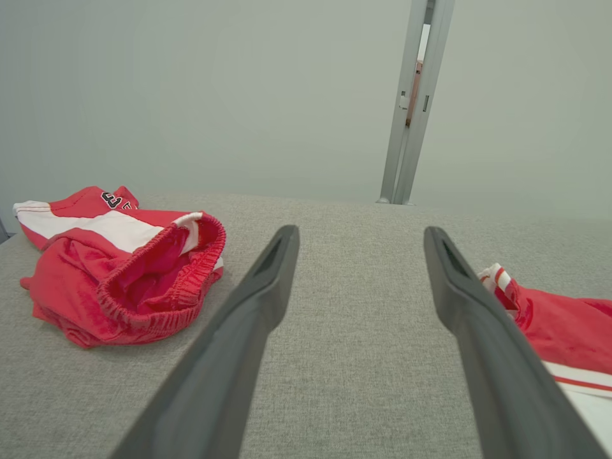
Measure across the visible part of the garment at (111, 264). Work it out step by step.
Physical span ≈ 14.4 cm
Edge pixels: (35, 271), (220, 256)
Span in pixels = √((220 - 35)² + (271 - 256)²) = 186 px
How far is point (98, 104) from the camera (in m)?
0.66
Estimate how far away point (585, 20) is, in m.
0.65
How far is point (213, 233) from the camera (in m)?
0.26
